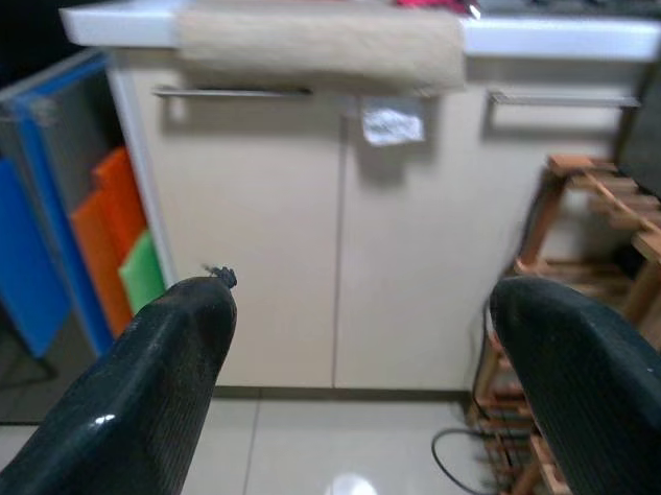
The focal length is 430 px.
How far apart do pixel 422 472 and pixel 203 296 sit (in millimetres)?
871

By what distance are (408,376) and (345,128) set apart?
1.821 ft

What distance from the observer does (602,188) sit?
543 mm

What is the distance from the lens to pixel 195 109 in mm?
559

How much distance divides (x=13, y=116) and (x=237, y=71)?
25.7cm

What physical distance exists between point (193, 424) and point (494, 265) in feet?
2.33

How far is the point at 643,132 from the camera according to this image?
544 mm

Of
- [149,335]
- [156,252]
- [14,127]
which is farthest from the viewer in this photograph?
[156,252]

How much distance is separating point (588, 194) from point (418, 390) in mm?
536

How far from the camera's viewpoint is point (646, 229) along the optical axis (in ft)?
1.53

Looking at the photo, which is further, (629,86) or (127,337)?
(629,86)

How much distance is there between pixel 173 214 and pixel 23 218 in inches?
7.52

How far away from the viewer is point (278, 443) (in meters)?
0.85

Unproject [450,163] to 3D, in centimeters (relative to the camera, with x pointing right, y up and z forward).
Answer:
(17.3, 12.0, 61.3)

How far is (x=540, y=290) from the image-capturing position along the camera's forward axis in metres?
0.09

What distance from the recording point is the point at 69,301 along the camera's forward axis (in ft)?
2.06

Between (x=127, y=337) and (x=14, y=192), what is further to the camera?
(x=14, y=192)

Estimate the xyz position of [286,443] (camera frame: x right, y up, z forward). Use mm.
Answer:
(-88, -392, 849)

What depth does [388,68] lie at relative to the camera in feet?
1.64

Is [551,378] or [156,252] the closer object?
[551,378]

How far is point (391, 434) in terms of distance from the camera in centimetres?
86.1

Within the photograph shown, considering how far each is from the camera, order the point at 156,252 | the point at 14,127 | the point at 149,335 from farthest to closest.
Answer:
the point at 156,252, the point at 14,127, the point at 149,335

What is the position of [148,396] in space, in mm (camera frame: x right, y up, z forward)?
(-26, -21, 61)
